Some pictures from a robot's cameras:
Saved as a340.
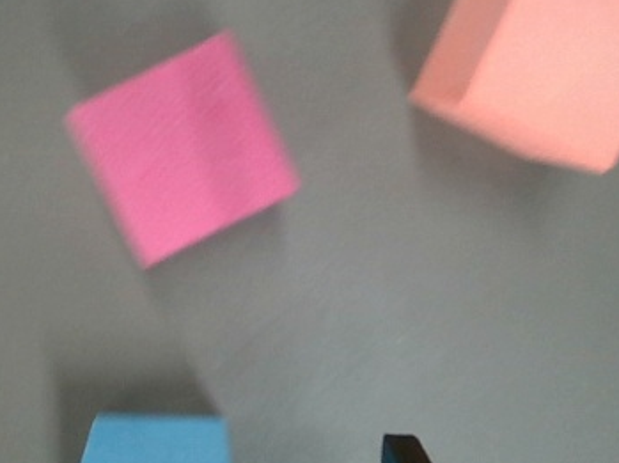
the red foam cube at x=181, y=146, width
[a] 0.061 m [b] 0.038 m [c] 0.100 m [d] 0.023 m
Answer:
[a] 0.061 m
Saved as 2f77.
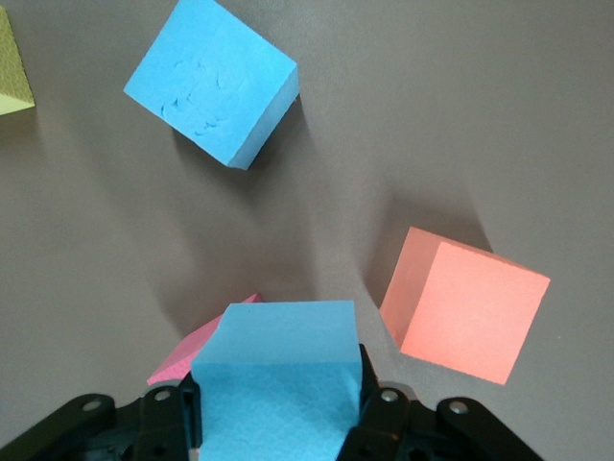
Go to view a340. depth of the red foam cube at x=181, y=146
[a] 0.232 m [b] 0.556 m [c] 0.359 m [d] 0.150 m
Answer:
[a] 0.232 m
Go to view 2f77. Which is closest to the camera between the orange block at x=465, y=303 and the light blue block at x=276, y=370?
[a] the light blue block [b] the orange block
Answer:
[a] the light blue block
